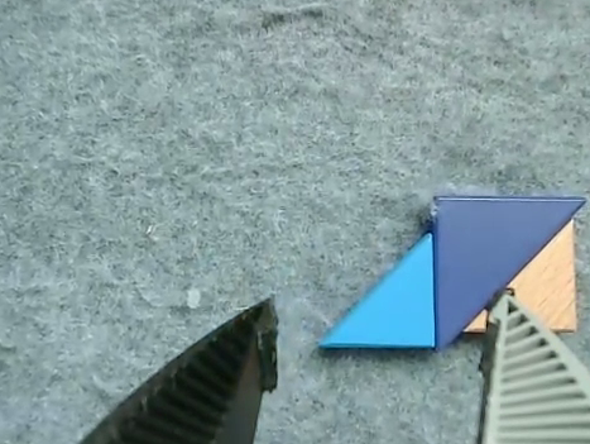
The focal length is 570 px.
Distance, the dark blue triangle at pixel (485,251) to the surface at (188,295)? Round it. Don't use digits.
Nine centimetres
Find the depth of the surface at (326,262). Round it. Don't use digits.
Eighteen centimetres
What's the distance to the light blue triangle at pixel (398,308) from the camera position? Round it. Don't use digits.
Seventeen centimetres
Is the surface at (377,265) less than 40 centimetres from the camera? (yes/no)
Yes
